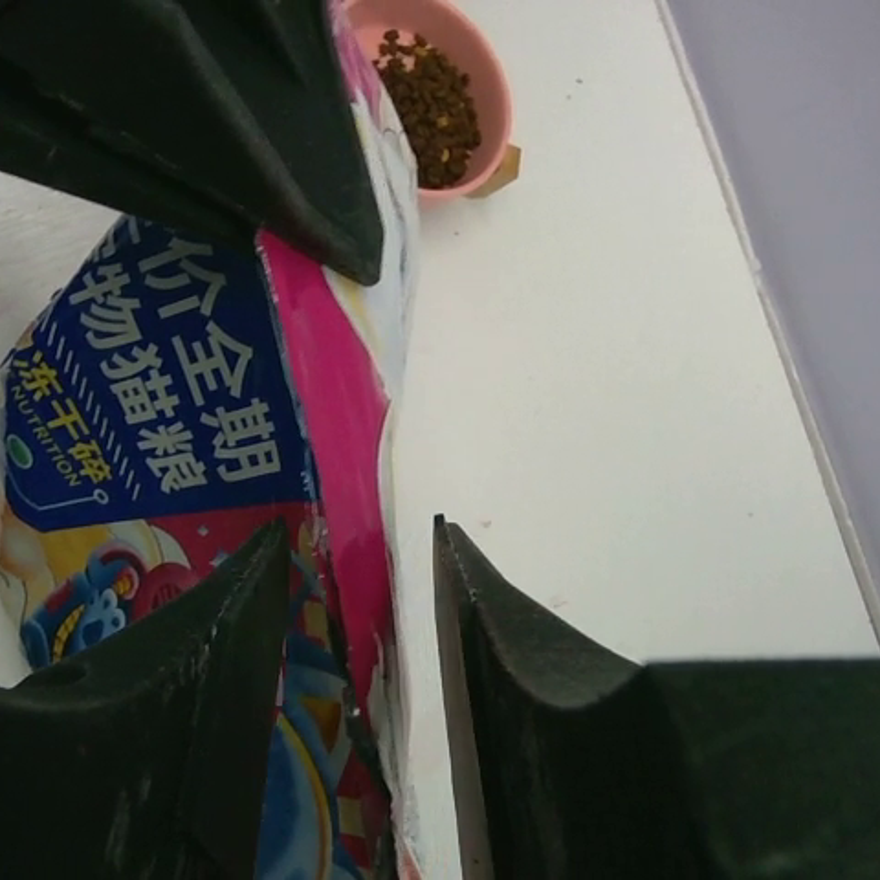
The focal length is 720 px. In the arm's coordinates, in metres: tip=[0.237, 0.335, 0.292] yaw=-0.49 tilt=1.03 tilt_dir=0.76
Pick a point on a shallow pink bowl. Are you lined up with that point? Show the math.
Shallow pink bowl: pixel (468, 54)
Where the gripper would land if lowered vertically: (360, 539)
Gap right in the image ≈ 0.180 m
Gap up in the image ≈ 0.287 m
Image right, in the arm's axes = (cos(yaw), sin(yaw)) = (cos(-0.49), sin(-0.49)) = (0.882, -0.471)
Image up, in the arm's axes = (-sin(yaw), cos(yaw)) = (0.471, 0.882)
Move = gap right · image right + gap up · image up = 0.180 · (0.882, -0.471) + 0.287 · (0.471, 0.882) = (0.294, 0.168) m
New position = tip + move = (0.237, 0.335) + (0.294, 0.168) = (0.531, 0.503) m
Length of the move = √(0.294² + 0.168²) = 0.339 m
Lined up (within 0.02 m)? 0.339 ≥ 0.02, so no
